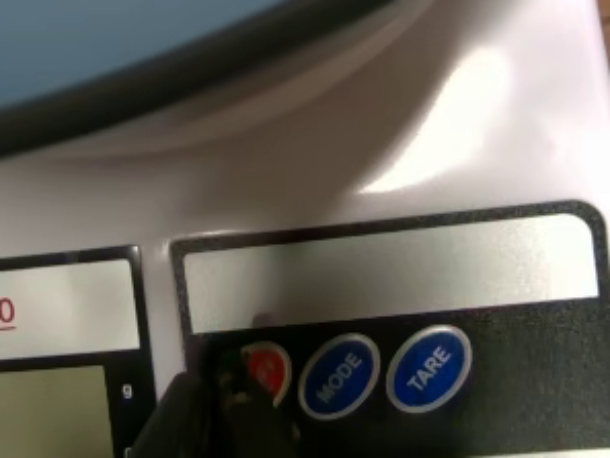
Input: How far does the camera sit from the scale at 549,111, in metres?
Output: 0.111 metres
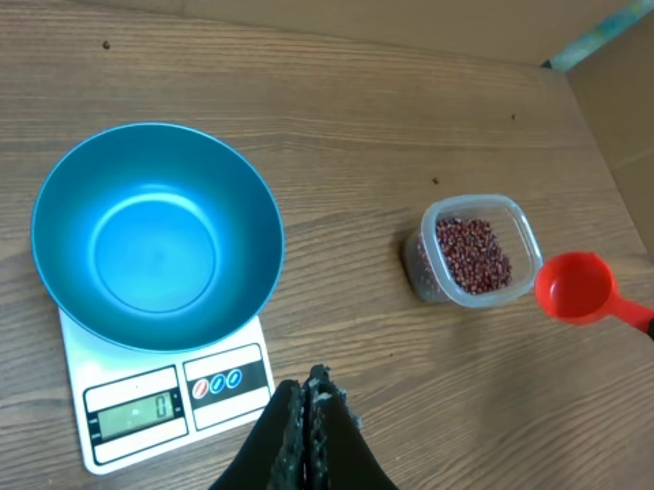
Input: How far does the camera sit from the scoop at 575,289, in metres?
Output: 0.418 metres
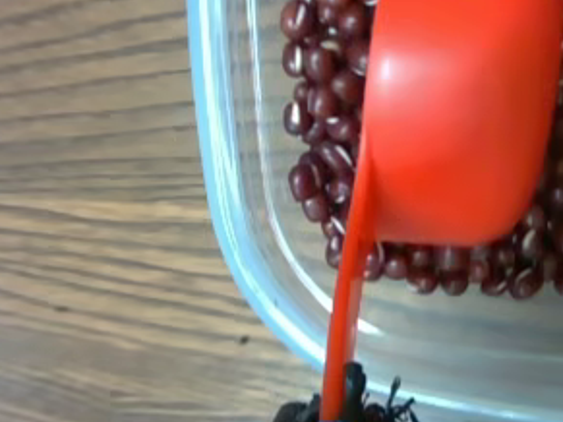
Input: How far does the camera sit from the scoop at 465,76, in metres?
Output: 0.089 metres
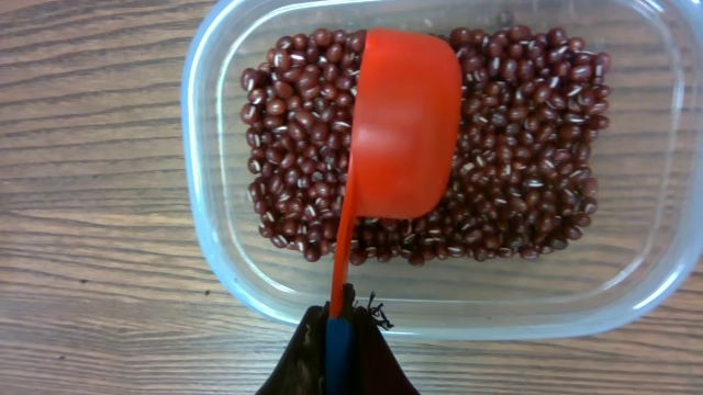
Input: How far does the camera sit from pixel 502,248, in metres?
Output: 0.146 metres
